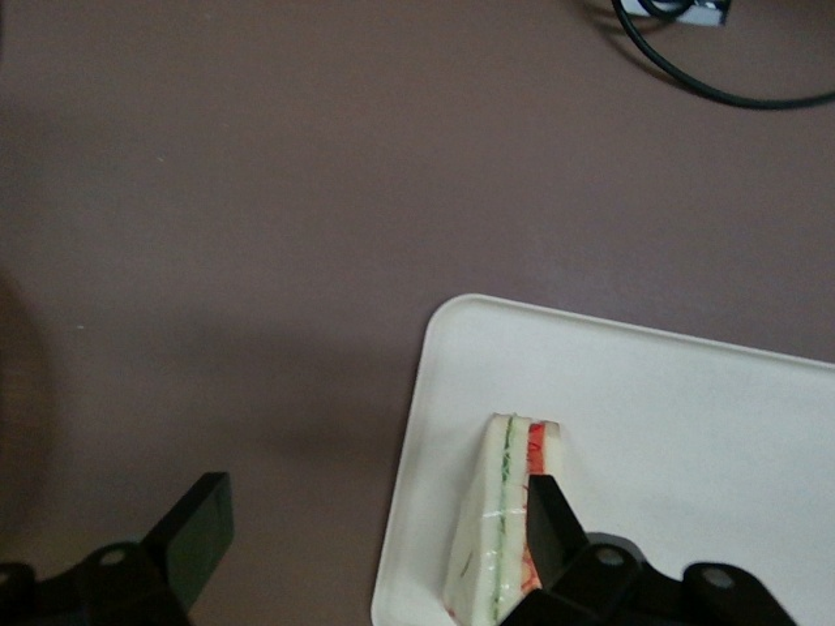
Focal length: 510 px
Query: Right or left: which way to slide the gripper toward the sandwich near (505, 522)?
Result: It's right for the sandwich near (505, 522).
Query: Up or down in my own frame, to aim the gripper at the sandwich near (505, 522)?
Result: Move down.
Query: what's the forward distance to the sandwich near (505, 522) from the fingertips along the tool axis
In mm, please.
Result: Roughly 132mm ahead of the tips.
